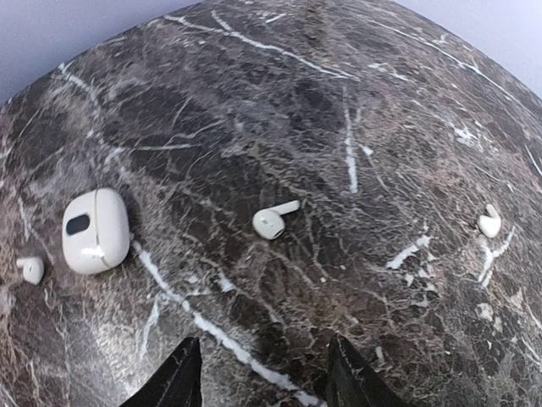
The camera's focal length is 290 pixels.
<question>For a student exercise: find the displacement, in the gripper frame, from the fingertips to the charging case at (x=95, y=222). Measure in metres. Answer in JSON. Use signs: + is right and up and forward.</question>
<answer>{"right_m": -0.098, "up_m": 0.013, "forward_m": 0.068}</answer>
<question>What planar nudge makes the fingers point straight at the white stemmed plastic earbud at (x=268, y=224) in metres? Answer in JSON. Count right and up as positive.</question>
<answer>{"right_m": 0.002, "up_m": 0.007}</answer>
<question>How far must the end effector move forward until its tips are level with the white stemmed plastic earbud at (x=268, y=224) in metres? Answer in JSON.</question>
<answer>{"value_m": 0.080}</answer>
